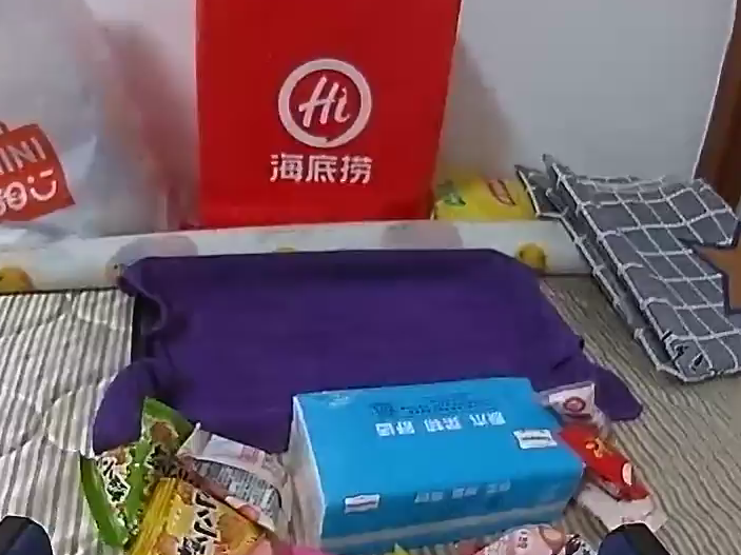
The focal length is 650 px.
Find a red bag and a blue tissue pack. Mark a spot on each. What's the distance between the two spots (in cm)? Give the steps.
Red bag: at (320, 72), depth ~ 54.5 cm
Blue tissue pack: at (408, 467), depth ~ 33.8 cm
Difference in the image plane ~ 31.0 cm
Depth difference = 54.5 - 33.8 = 20.7 cm
Distance = sqrt(difference in the image plane**2 + depth difference**2) = sqrt(31.0**2 + 20.7**2) = 37.3 cm
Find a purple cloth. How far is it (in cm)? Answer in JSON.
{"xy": [233, 333], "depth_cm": 51.9}
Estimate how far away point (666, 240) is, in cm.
65.6
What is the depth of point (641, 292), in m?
0.545
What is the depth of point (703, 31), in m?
0.679
